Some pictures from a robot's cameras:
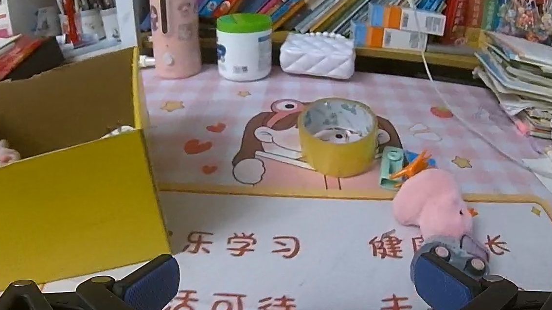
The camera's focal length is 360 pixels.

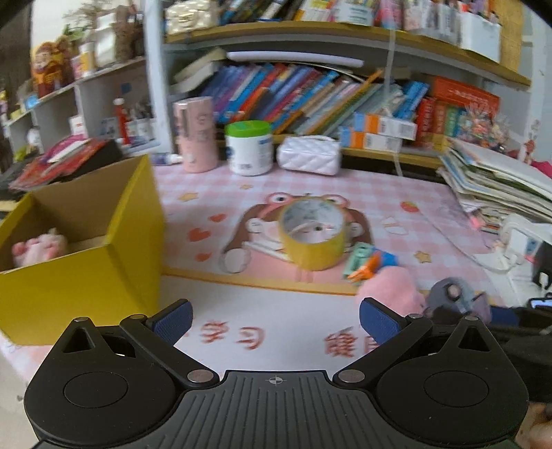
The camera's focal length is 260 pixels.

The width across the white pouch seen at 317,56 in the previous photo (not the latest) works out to 0.128 m.
